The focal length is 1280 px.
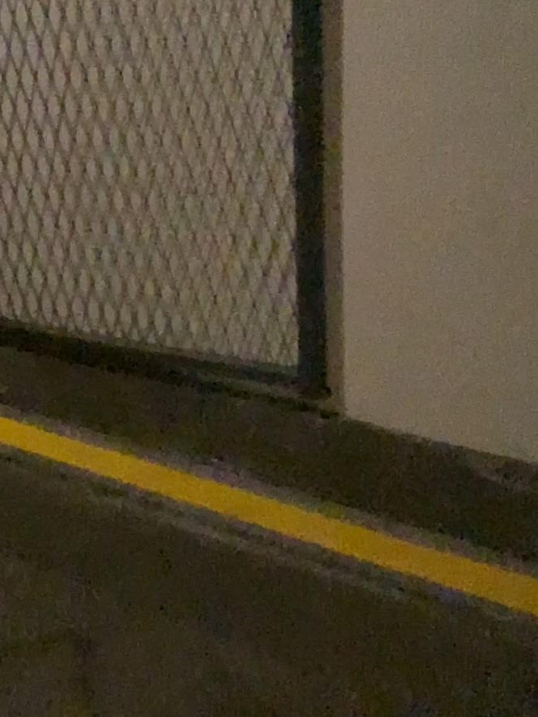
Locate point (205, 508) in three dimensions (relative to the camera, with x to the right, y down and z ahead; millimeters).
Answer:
(-176, 409, 3499)

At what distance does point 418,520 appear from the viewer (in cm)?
339

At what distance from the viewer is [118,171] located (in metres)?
4.40

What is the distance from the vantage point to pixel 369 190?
12.4ft

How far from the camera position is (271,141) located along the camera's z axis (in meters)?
3.95

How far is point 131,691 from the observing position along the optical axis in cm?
269

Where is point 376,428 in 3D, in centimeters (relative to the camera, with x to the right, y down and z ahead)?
(32, 21, 393)

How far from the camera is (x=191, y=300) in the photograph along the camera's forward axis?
433 cm

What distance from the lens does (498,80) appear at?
3.44 meters

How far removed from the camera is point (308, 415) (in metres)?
4.03

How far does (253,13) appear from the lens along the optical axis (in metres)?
3.87

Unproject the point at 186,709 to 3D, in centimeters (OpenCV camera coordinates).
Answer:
(-17, 73, 262)
